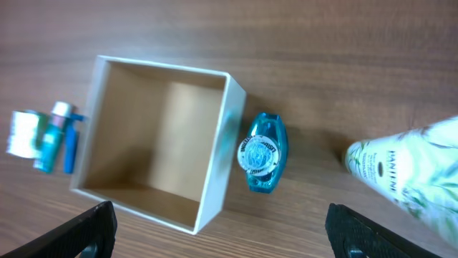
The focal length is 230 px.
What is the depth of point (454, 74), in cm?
28.9
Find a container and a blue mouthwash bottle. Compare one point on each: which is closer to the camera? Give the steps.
Container: pixel (159, 133), depth ≈ 39.4 cm
Blue mouthwash bottle: pixel (262, 147), depth ≈ 17.6 cm
Depths: 17.6 < 39.4
Closer to the camera: blue mouthwash bottle
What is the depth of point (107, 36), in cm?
43.8
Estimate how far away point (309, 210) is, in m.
0.32
